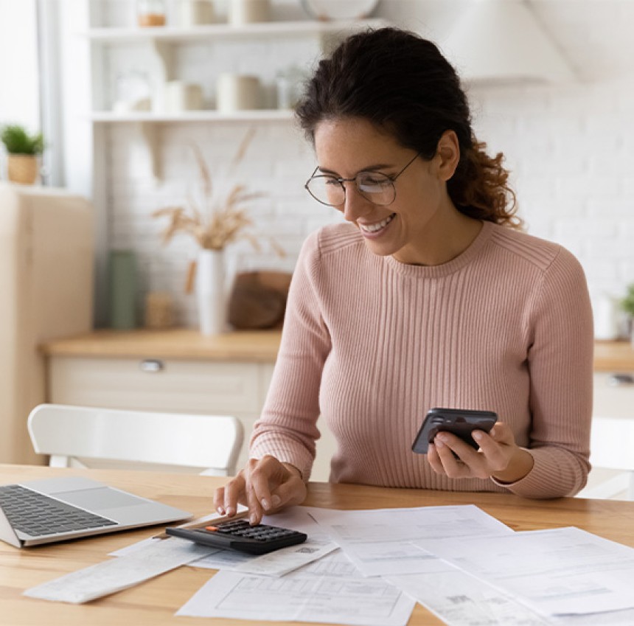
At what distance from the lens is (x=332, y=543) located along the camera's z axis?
1.32m

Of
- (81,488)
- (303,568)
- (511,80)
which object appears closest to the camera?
(303,568)

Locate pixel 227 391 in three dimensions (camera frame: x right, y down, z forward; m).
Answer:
(-0.31, 0.27, 3.33)

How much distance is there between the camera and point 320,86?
1.62 m

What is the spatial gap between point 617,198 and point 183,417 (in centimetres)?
220

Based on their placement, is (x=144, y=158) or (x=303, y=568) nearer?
(x=303, y=568)

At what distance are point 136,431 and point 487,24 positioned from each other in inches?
80.8

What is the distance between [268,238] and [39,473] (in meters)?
2.27

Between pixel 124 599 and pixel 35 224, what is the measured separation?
8.31ft

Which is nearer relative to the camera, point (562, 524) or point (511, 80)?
point (562, 524)

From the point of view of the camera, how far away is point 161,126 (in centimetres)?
399

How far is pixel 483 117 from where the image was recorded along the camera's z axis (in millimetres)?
3627

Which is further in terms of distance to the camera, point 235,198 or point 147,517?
point 235,198

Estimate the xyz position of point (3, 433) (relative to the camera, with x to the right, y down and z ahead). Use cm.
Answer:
(-111, 43, 337)

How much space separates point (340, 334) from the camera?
1.80m

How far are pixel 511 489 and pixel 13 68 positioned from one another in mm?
3235

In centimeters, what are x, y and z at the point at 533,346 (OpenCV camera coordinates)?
(39, 6, 170)

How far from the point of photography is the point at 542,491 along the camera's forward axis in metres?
1.55

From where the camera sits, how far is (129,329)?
3.92 m

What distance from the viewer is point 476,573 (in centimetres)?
118

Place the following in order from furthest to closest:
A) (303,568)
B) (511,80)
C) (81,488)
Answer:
(511,80)
(81,488)
(303,568)

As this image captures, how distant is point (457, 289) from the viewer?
1768mm

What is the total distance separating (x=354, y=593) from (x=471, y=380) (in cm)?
66
